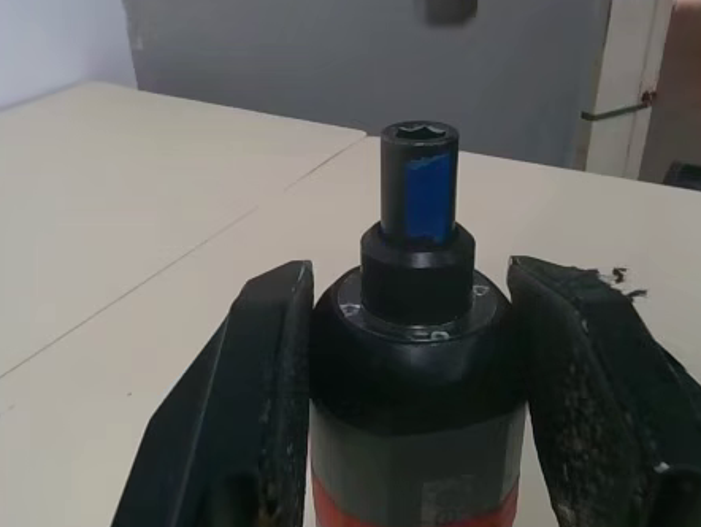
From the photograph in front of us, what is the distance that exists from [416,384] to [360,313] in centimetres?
1.3

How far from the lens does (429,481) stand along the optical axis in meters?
0.086

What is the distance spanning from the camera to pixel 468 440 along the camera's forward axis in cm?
8.4

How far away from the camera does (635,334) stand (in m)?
0.070

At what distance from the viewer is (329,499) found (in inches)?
3.77

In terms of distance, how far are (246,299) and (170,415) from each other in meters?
0.018

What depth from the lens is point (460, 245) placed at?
0.084m

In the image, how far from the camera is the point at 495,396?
85mm

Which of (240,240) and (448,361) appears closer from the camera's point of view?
(448,361)

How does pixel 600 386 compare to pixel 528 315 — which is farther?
pixel 528 315

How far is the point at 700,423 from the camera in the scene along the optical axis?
62 mm

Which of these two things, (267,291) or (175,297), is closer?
(267,291)

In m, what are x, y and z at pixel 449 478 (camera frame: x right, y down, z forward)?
(0.013, 0.029, 0.086)

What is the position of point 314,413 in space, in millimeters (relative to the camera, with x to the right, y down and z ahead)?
(-5, 22, 92)

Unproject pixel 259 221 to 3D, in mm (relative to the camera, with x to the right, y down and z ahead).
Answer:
(-63, -29, 432)

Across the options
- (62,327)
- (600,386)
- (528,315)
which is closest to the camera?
(600,386)

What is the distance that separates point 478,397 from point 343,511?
0.091 ft

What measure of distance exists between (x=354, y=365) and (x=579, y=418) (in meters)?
0.029

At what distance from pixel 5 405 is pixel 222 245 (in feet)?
0.521

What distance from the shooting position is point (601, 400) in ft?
0.215

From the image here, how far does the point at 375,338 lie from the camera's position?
84 mm

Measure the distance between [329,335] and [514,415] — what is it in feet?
0.093

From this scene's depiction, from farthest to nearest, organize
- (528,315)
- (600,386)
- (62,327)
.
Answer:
1. (62,327)
2. (528,315)
3. (600,386)
